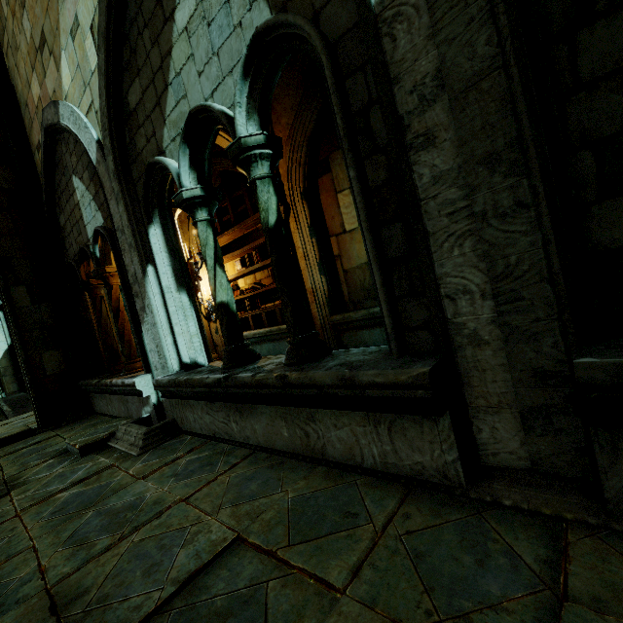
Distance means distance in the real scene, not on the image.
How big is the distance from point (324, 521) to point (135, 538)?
4.31ft

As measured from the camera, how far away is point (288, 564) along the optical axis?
1588 millimetres

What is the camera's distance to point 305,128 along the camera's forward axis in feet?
19.6

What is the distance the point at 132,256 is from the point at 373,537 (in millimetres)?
4195

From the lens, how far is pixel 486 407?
165cm

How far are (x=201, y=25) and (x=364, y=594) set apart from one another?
160 inches

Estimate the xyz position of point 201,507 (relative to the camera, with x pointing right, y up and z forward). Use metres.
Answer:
(-0.80, -1.43, 2.27)

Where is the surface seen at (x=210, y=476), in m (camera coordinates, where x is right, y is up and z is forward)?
(-0.86, -1.42, 2.67)

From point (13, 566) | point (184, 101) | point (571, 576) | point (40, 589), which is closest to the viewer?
point (571, 576)

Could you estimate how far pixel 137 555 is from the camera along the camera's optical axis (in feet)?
6.26

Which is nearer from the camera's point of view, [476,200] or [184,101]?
[476,200]

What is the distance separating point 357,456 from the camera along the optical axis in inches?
84.5

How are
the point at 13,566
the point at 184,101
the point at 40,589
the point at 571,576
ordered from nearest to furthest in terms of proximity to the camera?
the point at 571,576 → the point at 40,589 → the point at 13,566 → the point at 184,101

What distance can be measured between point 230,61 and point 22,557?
4.05 meters

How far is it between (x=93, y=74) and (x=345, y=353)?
4.87m

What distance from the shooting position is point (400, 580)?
1.35 m

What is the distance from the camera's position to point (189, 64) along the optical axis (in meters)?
2.87

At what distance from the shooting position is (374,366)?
1894 millimetres

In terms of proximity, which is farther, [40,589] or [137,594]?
[40,589]

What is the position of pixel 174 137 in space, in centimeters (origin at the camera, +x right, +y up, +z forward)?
(-142, 181, 324)

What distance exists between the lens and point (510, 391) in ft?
5.15

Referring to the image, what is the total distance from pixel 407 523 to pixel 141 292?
404 cm

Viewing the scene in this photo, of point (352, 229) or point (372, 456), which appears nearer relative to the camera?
point (372, 456)
